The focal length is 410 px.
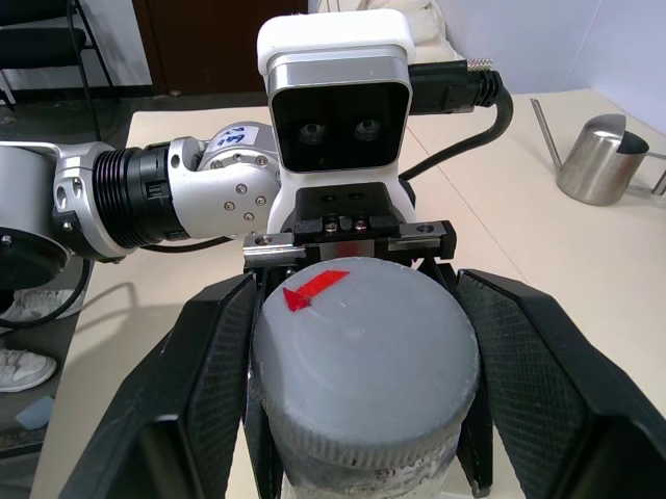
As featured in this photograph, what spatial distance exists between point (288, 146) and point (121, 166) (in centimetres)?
12.3

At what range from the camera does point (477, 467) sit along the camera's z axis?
9.4cm

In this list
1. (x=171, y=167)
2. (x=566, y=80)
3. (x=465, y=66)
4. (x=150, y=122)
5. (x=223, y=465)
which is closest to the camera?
(x=223, y=465)

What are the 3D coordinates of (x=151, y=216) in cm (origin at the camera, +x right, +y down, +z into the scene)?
(-9.7, -1.8, 22.4)

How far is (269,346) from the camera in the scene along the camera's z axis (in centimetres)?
8.3

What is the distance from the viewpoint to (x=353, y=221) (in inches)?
6.01

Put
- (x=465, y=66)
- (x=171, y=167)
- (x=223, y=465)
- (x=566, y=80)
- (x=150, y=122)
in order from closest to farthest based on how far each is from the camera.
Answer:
(x=223, y=465) → (x=465, y=66) → (x=171, y=167) → (x=150, y=122) → (x=566, y=80)

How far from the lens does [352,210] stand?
158 millimetres

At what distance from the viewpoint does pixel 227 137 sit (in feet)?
0.730

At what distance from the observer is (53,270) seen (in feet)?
0.751

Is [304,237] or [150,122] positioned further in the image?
[150,122]

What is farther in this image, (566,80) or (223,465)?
(566,80)

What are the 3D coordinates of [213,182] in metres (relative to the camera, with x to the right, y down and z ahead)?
(-0.060, -0.035, 0.214)

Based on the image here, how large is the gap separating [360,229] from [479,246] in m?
0.332

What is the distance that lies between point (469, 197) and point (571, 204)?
12.6cm

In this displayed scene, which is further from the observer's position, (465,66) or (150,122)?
(150,122)

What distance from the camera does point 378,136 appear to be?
14.5 cm

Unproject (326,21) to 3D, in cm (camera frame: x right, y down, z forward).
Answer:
(-0.1, -6.9, 12.5)

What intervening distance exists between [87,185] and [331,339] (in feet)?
0.619

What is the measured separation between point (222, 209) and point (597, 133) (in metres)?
0.481

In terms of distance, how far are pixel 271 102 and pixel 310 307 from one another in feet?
0.230

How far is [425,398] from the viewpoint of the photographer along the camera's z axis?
7.4 centimetres

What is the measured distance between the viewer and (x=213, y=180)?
21.4 cm
